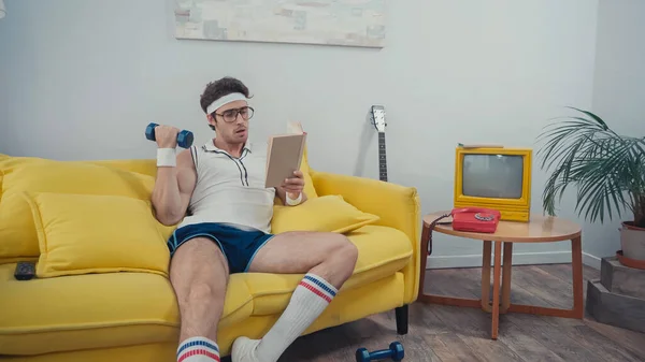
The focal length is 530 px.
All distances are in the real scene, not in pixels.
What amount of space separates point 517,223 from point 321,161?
1026 mm

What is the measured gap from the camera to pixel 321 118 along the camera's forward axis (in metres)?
2.78

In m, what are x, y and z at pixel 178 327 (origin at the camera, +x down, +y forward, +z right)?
(0.39, 1.44, -0.39)

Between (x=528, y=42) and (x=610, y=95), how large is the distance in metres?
0.55

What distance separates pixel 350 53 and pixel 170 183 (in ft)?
4.40

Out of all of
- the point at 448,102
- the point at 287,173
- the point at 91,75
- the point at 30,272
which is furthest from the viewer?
the point at 448,102

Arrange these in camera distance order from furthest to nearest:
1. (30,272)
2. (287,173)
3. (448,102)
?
(448,102) > (287,173) > (30,272)

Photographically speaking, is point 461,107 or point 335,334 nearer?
point 335,334

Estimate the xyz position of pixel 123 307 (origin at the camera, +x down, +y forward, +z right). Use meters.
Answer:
(0.32, 1.36, -0.51)

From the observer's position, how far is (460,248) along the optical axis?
312cm

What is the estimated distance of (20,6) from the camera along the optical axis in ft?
7.47

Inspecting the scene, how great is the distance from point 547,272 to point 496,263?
42.6 inches

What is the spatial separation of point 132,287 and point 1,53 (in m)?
1.46

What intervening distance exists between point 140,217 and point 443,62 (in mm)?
1927

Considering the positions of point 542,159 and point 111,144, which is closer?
point 111,144

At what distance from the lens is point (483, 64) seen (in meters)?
3.01

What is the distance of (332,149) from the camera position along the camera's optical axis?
282cm

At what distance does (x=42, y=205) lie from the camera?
1599 mm

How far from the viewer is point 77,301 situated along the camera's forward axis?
132 cm

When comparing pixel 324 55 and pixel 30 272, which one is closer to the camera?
pixel 30 272

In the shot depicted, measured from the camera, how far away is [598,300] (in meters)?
2.29

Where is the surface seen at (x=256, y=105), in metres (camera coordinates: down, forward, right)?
(-0.37, 2.66, -0.33)

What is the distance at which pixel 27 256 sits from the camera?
165cm
